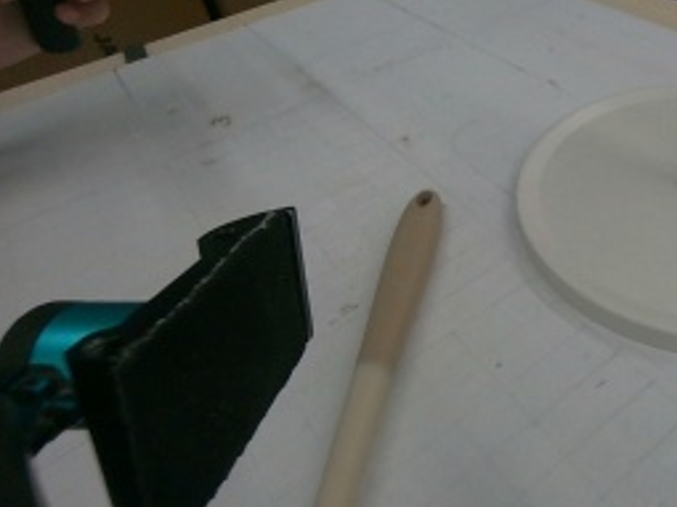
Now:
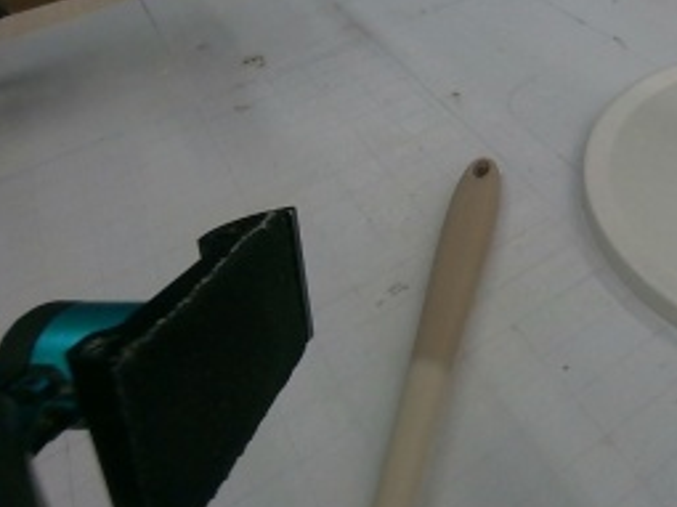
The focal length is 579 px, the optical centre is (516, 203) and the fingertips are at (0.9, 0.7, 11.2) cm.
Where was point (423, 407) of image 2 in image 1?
[367, 406]
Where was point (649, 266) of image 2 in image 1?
[572, 271]
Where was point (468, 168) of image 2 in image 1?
[412, 199]
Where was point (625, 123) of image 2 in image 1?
[554, 152]
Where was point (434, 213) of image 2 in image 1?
[381, 241]
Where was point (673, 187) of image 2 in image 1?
[595, 203]
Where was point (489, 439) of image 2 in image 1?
[429, 431]
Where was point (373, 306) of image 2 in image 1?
[326, 325]
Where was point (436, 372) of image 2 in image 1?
[379, 375]
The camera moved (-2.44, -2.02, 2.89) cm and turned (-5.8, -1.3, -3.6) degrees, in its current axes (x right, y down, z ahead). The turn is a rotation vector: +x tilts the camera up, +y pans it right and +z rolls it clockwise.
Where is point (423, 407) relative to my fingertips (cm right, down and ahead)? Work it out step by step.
Same point in image 1: (367, 406)
Lens distortion: small
Corrected for the turn = (367, 406) rotated by (5.8, 1.3, 3.6) degrees = (375, 332)
Parallax in y = 332 - 407 = -75 px
Pixels from centre = 332 - 203 = 129 px
Depth = (focal length × move down - pixels from centre × move ahead) / parallax = (579 × (-2.02) - 129 × 2.89) / (-75) = (-1169.58 - 372.81) / (-75) = -1542.39 / (-75) = 20.6 cm
Right of the camera = (x - centre x) × depth / focal length = (423 - 516) × 20.6 / 579 = -3.3 cm
Down from the camera = (y - centre y) × depth / focal length = (407 - 203) × 20.6 / 579 = 7.3 cm
Offset = (right, down, depth) - fingertips = (-3.3, 7.3, 20.6) - (0.9, 0.7, 11.2) = (-4.2, 6.6, 9.4) cm
Between the fingers? no
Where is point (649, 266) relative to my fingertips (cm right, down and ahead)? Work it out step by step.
Same point in image 1: (572, 271)
Lens distortion: small
Corrected for the turn = (572, 271) rotated by (5.8, 1.3, 3.6) degrees = (582, 216)
Parallax in x = 582 - 649 = -67 px
Pixels from centre = 582 - 516 = 66 px
Depth = (focal length × move right - pixels from centre × move ahead) / parallax = (579 × (-2.44) - 66 × 2.89) / (-67) = (-1412.76 - 190.74) / (-67) = -1603.5 / (-67) = 23.9 cm
Right of the camera = (x - centre x) × depth / focal length = (649 - 516) × 23.9 / 579 = 5.5 cm
Down from the camera = (y - centre y) × depth / focal length = (266 - 203) × 23.9 / 579 = 2.6 cm
Offset = (right, down, depth) - fingertips = (5.5, 2.6, 23.9) - (0.9, 0.7, 11.2) = (4.6, 1.9, 12.7) cm
Between the fingers? no
